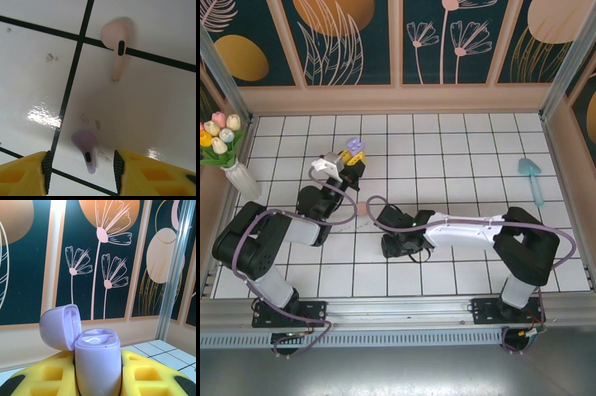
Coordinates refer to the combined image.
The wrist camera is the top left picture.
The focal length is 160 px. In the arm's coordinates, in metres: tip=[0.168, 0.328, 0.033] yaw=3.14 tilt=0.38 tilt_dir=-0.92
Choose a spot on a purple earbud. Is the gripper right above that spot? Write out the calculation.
Purple earbud: pixel (86, 149)
Where the gripper would land: (87, 147)
Error right in the image ≈ -0.001 m
Error up in the image ≈ -0.001 m
Image right, in the arm's axes = (cos(yaw), sin(yaw)) = (cos(3.14), sin(3.14)) = (-1.000, 0.002)
Image up, in the arm's axes = (-sin(yaw), cos(yaw)) = (-0.002, -1.000)
Move = error right · image right + error up · image up = -0.001 · (-1.000, 0.002) + (-0.001) · (-0.002, -1.000) = (0.001, 0.001) m
New position = tip + move = (0.168, 0.328) + (0.001, 0.001) = (0.169, 0.329) m
Length of the move = √(0.001² + 0.001²) = 0.001 m
Lined up (within 0.02 m)? 0.001 < 0.02, so yes
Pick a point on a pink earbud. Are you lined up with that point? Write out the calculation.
Pink earbud: pixel (116, 41)
Where the gripper would land: (87, 147)
Error right in the image ≈ 0.018 m
Error up in the image ≈ 0.067 m
Image right, in the arm's axes = (cos(yaw), sin(yaw)) = (cos(3.14), sin(3.14)) = (-1.000, 0.002)
Image up, in the arm's axes = (-sin(yaw), cos(yaw)) = (-0.002, -1.000)
Move = error right · image right + error up · image up = 0.018 · (-1.000, 0.002) + 0.067 · (-0.002, -1.000) = (-0.018, -0.067) m
New position = tip + move = (0.168, 0.328) + (-0.018, -0.067) = (0.150, 0.261) m
Length of the move = √((-0.018)² + (-0.067)²) = 0.069 m
Lined up (within 0.02 m)? 0.069 ≥ 0.02, so no
